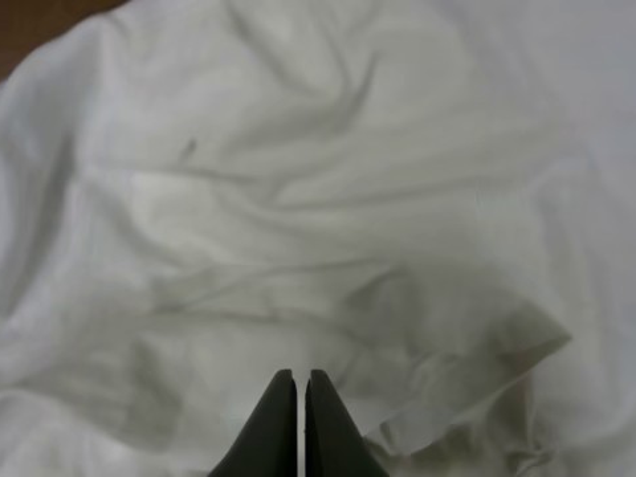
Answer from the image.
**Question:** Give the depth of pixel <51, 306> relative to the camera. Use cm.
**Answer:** 13.6 cm

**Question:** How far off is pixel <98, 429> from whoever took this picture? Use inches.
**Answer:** 5.3 in

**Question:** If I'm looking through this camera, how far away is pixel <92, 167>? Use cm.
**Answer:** 14.1 cm

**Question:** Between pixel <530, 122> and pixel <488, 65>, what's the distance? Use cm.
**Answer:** 3.0 cm

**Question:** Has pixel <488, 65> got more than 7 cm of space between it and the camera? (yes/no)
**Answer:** yes

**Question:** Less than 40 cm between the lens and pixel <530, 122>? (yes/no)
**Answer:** yes

